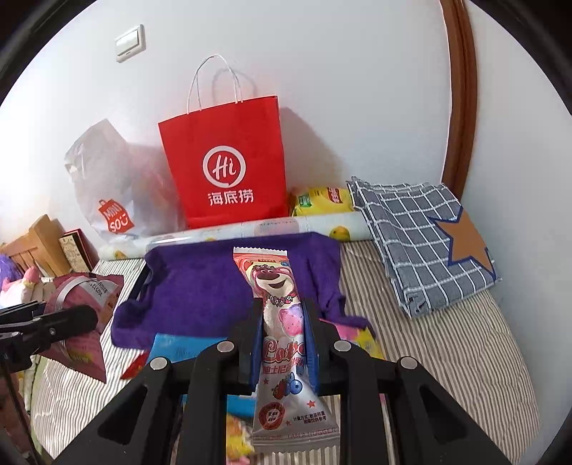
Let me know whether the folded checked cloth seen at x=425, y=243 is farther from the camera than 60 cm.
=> nope
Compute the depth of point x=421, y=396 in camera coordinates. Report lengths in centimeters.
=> The z-distance from the camera to point x=421, y=396 is 5.2 cm.
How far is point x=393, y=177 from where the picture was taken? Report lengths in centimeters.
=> From the viewpoint of this photo, point x=393, y=177 is 50.8 cm away.
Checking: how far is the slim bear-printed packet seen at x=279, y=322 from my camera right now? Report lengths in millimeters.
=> The estimated depth of the slim bear-printed packet seen at x=279, y=322 from the camera is 103 mm.
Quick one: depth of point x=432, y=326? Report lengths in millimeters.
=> The camera is separated from point x=432, y=326 by 260 mm.
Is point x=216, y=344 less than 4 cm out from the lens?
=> nope
